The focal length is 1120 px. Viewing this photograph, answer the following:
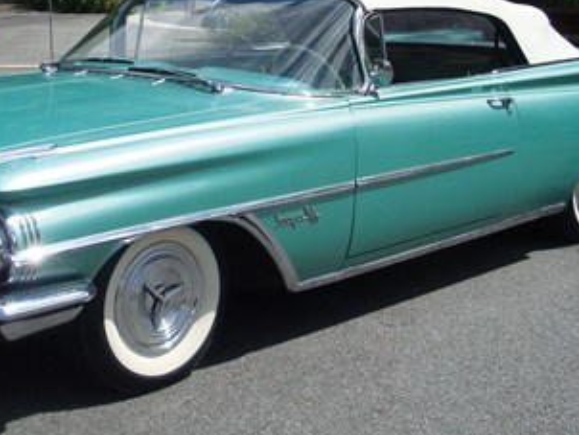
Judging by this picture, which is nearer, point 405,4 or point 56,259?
point 56,259

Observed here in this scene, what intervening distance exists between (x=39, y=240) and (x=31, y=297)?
178 millimetres

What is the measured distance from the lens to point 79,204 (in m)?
3.60

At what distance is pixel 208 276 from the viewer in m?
4.16

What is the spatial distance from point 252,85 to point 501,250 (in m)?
2.16

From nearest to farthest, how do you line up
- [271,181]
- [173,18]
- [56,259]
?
[56,259]
[271,181]
[173,18]

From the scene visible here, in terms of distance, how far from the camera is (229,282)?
4416mm

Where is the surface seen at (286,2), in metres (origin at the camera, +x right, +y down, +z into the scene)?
(-0.01, -0.95, 4.92)

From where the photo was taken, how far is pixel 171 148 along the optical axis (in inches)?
153

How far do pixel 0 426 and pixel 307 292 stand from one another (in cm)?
195

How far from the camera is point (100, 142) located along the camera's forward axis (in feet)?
12.3

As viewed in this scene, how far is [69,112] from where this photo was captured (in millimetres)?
4164

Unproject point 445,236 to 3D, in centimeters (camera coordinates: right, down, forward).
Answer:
(70, 8, 511)

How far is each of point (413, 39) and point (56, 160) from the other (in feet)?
8.67

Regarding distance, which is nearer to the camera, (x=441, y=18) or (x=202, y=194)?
(x=202, y=194)

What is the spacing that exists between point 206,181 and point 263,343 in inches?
37.0

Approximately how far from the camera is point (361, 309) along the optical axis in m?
5.11

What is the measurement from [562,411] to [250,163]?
55.2 inches

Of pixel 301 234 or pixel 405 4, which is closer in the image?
pixel 301 234

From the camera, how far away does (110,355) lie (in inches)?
152

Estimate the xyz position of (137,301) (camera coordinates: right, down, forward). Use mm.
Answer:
(-535, 295, 3941)

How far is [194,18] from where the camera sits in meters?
5.04

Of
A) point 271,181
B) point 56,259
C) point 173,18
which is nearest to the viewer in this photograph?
point 56,259
